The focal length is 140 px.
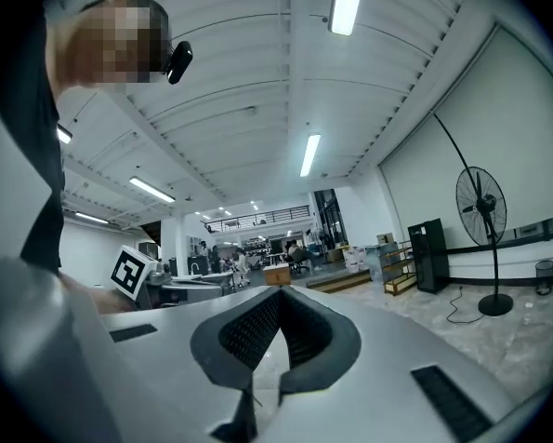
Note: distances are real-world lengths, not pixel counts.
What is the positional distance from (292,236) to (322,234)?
116.6 cm

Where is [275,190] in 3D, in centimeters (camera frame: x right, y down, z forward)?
(-3.0, -92.0, 406.6)

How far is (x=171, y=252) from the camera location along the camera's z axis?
156.42 inches

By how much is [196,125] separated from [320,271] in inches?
186.00

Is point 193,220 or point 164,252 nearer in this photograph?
point 164,252

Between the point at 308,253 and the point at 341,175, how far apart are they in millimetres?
2759

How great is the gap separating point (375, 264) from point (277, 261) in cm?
301.4

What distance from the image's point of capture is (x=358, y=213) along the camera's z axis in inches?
157.54

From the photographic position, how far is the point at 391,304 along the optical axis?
1557mm

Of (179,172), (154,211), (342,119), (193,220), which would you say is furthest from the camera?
(193,220)

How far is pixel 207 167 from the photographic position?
2595 millimetres

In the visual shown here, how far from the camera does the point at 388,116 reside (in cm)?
174.3

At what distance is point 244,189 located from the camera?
388.0 cm

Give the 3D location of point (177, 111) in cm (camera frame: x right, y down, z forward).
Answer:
(-128.2, -139.5, 128.7)

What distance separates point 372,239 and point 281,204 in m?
3.451

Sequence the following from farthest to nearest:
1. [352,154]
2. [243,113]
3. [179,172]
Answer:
[352,154]
[179,172]
[243,113]

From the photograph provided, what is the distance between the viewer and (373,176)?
2.973 metres

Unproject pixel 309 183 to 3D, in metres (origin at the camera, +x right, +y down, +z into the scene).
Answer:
(0.977, -1.136, 4.067)

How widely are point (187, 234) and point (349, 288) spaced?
16.476 feet

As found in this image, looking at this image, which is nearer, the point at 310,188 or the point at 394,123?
the point at 394,123

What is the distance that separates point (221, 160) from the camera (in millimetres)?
2498

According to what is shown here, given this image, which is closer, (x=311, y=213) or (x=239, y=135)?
(x=239, y=135)

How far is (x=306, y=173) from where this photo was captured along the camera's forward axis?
2860 mm
